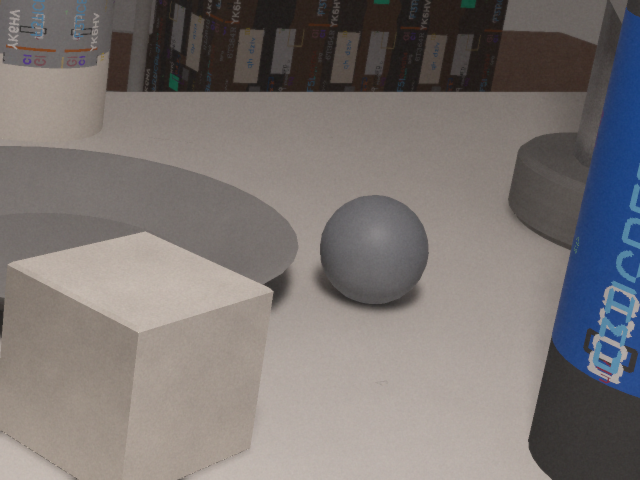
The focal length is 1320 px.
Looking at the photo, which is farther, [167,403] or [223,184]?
[223,184]

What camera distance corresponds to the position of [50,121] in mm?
694

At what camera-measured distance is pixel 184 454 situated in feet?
1.282

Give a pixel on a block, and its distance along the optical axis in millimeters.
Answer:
(131, 359), 360 millimeters

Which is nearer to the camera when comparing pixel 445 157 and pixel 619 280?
pixel 619 280

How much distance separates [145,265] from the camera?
400 millimetres

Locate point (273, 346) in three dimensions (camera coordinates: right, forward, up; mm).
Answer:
(-17, 495, -40)

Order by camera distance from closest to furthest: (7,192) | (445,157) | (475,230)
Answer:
(7,192), (475,230), (445,157)

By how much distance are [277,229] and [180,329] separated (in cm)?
19.1

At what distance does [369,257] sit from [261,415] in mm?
105

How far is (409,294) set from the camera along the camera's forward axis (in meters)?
0.567

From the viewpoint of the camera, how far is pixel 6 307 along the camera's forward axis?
1.284ft

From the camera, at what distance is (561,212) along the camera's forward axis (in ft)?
2.143

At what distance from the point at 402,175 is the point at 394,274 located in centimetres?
21.8

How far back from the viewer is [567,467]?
1.388 feet

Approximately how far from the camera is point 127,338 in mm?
360

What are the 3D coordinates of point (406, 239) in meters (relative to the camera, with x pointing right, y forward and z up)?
(0.035, 0.528, 0.000)

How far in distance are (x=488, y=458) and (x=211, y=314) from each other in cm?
11.6
